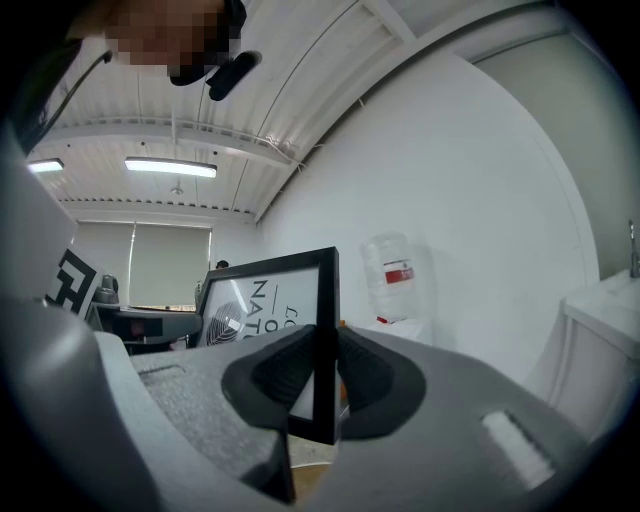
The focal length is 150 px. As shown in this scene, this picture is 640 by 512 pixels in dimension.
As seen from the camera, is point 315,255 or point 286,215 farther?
point 286,215

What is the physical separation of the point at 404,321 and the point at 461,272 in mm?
411

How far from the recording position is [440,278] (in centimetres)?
72.4

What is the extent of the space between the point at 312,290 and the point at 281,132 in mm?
2162

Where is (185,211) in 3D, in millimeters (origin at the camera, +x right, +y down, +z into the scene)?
(-2907, -808, 2481)

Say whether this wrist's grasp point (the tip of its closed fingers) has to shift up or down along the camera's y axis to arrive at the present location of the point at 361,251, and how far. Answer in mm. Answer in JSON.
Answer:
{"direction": "up", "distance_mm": 42}

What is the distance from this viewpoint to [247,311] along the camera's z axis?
5.11 inches

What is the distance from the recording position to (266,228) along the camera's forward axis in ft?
10.320

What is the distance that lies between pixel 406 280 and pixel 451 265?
0.302 metres

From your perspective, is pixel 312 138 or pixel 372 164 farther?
pixel 312 138

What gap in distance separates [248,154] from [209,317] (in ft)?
6.920

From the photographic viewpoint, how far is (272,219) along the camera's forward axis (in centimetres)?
286.8

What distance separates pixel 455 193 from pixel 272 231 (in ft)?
9.129

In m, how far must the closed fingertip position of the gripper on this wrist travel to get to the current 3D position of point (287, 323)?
0.026

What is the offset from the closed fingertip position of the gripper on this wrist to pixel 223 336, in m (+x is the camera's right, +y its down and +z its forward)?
(-0.094, 0.035, 0.017)

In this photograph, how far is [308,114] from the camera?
139.1cm

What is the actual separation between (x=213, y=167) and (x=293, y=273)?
2155 millimetres

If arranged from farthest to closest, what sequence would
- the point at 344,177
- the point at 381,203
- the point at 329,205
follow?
the point at 329,205 > the point at 344,177 > the point at 381,203

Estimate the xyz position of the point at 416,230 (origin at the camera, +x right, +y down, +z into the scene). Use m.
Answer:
(0.588, -0.120, 0.851)

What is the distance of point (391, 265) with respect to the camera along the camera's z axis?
2.331 feet

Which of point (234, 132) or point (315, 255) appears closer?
point (315, 255)

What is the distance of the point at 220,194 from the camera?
2.498 meters

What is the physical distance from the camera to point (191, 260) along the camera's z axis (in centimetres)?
261.5

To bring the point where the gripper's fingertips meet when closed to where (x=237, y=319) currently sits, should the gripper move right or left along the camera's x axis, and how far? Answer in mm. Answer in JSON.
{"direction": "left", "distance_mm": 77}

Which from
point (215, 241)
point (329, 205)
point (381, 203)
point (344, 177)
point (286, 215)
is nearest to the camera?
point (381, 203)

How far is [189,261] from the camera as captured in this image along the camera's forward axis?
101.71 inches

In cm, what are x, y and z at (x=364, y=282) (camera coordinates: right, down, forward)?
(32.9, 26.0, 114.7)
